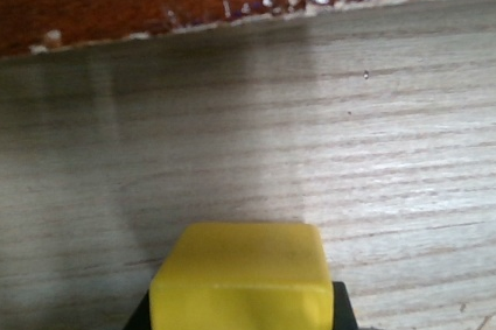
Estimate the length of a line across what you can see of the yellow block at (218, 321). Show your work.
Actual span ≈ 4.9 cm
Edges: (152, 321), (332, 321)
Span in pixels = 332 - 152 = 180 px
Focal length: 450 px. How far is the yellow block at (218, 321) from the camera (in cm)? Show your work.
Depth = focal length * actual span / span in pixels = 450 * 4.9 / 180 = 12.2 cm
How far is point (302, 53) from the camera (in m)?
0.169
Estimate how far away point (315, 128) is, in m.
0.173
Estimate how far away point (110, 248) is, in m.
0.175
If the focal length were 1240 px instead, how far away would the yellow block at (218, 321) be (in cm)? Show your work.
Depth = focal length * actual span / span in pixels = 1240 * 4.9 / 180 = 33.8 cm
